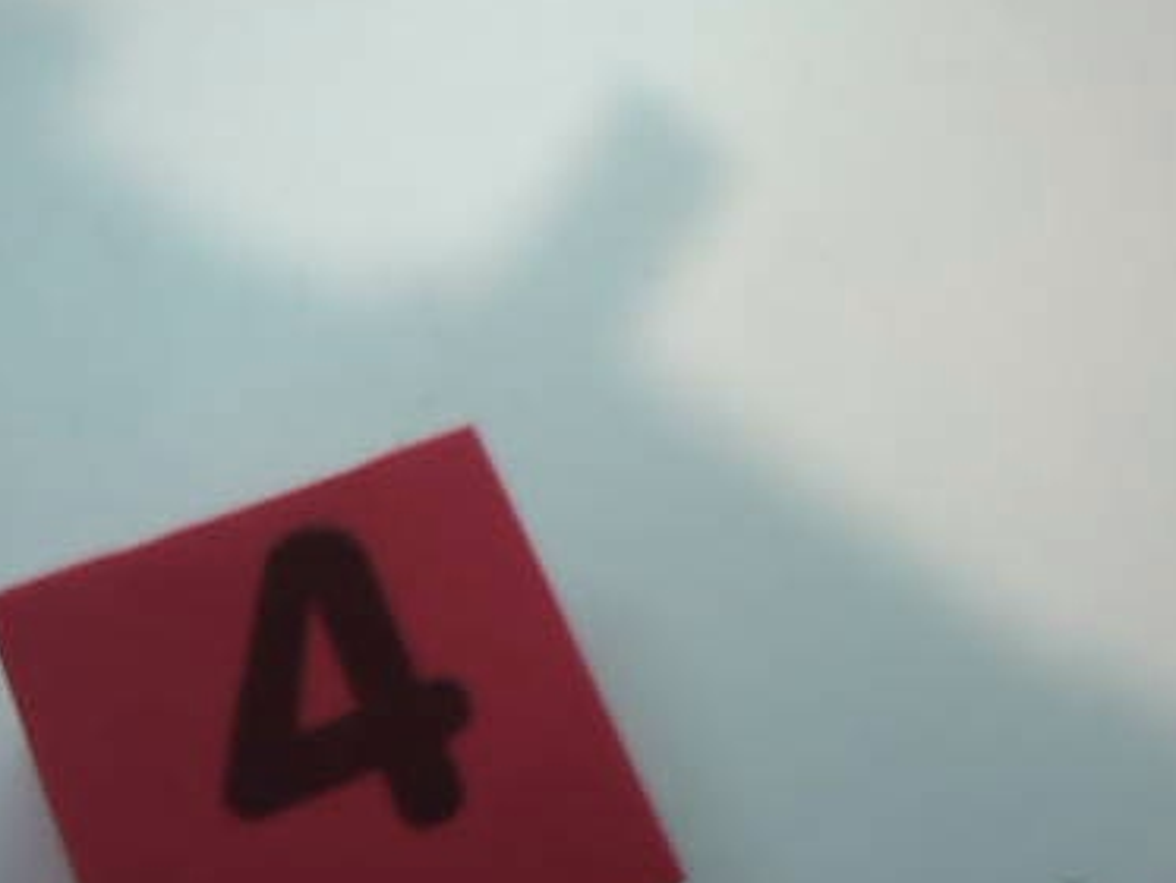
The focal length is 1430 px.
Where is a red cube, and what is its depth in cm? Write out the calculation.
Location: (345, 789)
Edge pixels: (77, 871), (590, 684)
Apparent size = √((590 - 77)² + (871 - 684)²) = 546 px
Physical size ≈ 4.8 cm
Depth = focal length × physical size / apparent size = 1430 × 4.8 / 546 = 12.6 cm
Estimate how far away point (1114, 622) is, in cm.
21.7
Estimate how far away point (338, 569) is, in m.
0.139
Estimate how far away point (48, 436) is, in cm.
18.9
